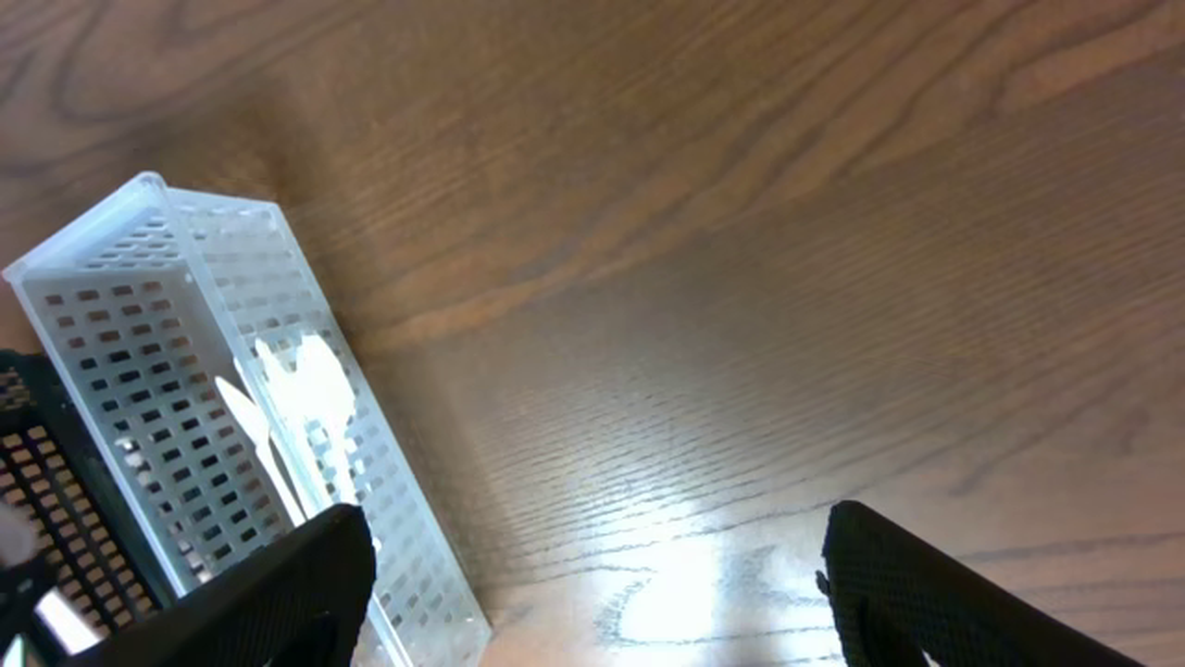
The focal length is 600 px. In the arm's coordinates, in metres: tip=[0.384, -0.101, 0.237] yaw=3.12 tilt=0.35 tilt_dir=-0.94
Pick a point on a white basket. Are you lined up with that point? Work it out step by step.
White basket: at (167, 289)
Where the gripper would land: (686, 328)
Gap right in the image ≈ -0.344 m
Gap up in the image ≈ 0.014 m
Image right, in the arm's axes = (cos(yaw), sin(yaw)) = (cos(3.12), sin(3.12)) = (-1.000, 0.022)
Image up, in the arm's axes = (-sin(yaw), cos(yaw)) = (-0.022, -1.000)
Move = gap right · image right + gap up · image up = -0.344 · (-1.000, 0.022) + 0.014 · (-0.022, -1.000) = (0.344, -0.022) m
New position = tip + move = (0.384, -0.101) + (0.344, -0.022) = (0.728, -0.123) m
Length of the move = √(0.344² + (-0.022)²) = 0.345 m
Lined up (within 0.02 m)? 0.345 ≥ 0.02, so no
